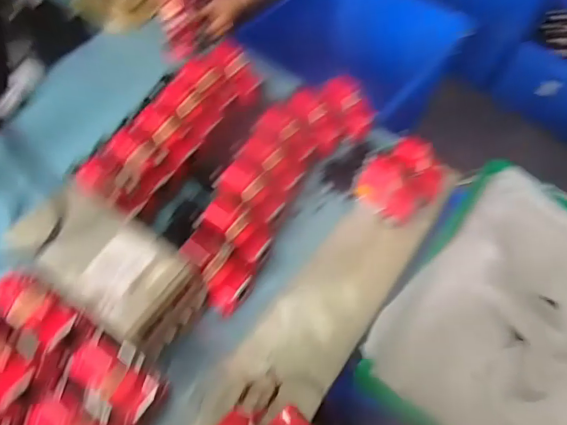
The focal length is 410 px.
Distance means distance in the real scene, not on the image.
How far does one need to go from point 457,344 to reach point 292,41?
924 millimetres

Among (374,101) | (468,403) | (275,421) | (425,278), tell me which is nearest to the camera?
(275,421)

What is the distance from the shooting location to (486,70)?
2.20m

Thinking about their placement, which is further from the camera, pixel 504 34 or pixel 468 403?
pixel 504 34

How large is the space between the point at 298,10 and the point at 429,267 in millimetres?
860

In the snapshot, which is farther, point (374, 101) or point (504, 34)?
point (504, 34)

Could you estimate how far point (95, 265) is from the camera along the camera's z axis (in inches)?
22.02

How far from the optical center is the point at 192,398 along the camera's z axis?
629 millimetres

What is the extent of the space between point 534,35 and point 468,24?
32.4 centimetres

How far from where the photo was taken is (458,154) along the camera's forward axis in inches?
96.58

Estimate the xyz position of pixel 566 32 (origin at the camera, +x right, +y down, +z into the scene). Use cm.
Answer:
(153.7, -97.8, 218.7)

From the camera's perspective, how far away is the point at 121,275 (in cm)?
57.6

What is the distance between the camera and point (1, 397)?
0.54 metres

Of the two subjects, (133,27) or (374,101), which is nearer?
(133,27)

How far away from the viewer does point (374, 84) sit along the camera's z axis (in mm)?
1273

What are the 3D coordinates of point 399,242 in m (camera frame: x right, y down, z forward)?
(0.226, 0.058, 0.788)

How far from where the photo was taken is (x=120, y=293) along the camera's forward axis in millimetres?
571

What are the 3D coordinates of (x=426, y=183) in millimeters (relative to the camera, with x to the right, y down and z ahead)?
(279, -57, 789)

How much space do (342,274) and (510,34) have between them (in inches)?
78.66

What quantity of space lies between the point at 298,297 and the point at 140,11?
2.771 feet

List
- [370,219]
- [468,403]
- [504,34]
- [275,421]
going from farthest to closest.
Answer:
1. [504,34]
2. [370,219]
3. [468,403]
4. [275,421]

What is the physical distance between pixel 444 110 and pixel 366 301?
1960 millimetres

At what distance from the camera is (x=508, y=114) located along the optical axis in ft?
7.37
